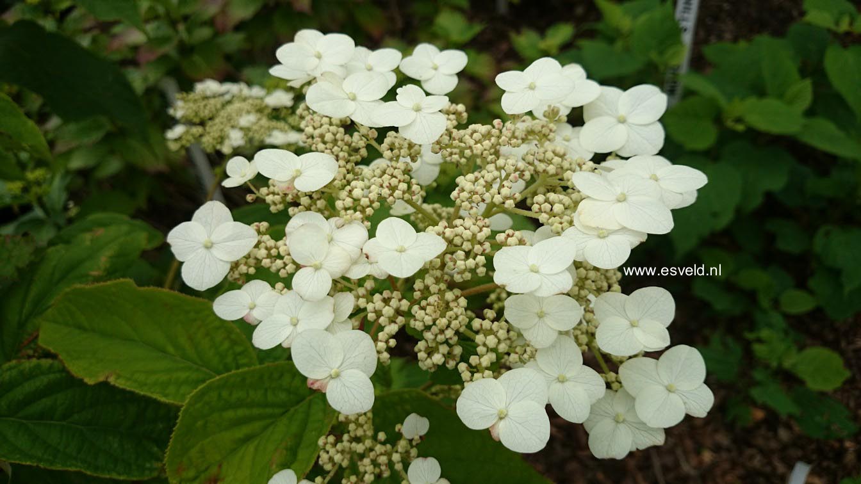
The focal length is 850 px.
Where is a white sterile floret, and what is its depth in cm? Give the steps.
Position in the image: (622, 203)
Edges: (572, 181), (671, 219)
Size in the image = √((671 - 572)² + (219 - 181)²) = 106 px
Actual size ≈ 3.4 cm
Distance from the camera = focal length · actual size / size in the image = 850 · 3.4 / 106 = 27.3 cm
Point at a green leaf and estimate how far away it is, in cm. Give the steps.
Position in the image: (142, 338)
Edges: (40, 321), (255, 357)
Size in the image = √((255 - 40)² + (357 - 321)²) = 218 px
Actual size ≈ 8.3 cm
Distance from the camera = focal length · actual size / size in the image = 850 · 8.3 / 218 = 32.4 cm
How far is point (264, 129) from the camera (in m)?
0.445
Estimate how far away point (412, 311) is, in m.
0.271
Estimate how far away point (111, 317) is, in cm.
32.1
